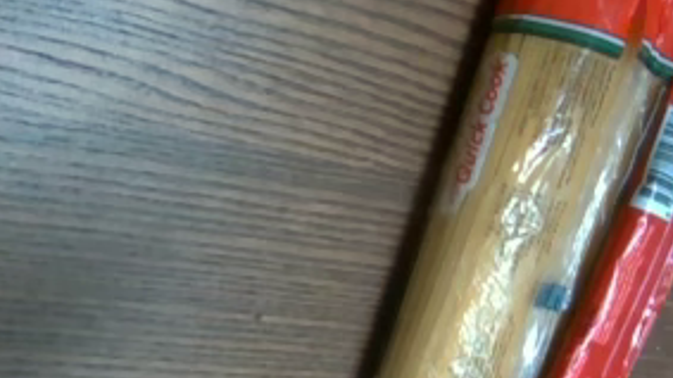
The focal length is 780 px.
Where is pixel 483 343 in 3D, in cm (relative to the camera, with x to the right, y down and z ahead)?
(4.5, 4.9, 24.9)

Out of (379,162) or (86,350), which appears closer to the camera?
(86,350)

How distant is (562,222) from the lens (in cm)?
25.2

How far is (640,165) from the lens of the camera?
258 mm

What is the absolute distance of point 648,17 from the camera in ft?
0.838

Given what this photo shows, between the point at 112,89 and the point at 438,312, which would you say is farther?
the point at 438,312

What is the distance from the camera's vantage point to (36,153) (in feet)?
0.646

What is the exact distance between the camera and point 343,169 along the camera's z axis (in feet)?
0.813

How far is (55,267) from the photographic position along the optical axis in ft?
0.669

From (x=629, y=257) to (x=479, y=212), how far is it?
0.163 ft

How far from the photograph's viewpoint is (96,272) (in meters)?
0.210

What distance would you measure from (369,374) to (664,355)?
0.145m

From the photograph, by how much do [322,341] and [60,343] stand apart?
8.6cm

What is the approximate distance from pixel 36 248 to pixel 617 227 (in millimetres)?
176

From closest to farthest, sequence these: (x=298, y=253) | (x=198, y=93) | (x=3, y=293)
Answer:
1. (x=3, y=293)
2. (x=198, y=93)
3. (x=298, y=253)

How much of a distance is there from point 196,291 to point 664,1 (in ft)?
0.544

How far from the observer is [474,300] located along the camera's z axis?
24.9cm

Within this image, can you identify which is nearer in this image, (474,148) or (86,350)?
(86,350)

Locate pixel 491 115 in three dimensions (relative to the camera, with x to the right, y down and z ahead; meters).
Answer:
(0.046, -0.022, 0.250)

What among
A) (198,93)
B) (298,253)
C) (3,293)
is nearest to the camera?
(3,293)

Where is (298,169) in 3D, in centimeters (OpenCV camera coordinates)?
(-1.2, -0.6, 23.9)

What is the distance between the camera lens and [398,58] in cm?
25.2

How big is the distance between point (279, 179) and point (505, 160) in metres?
0.069
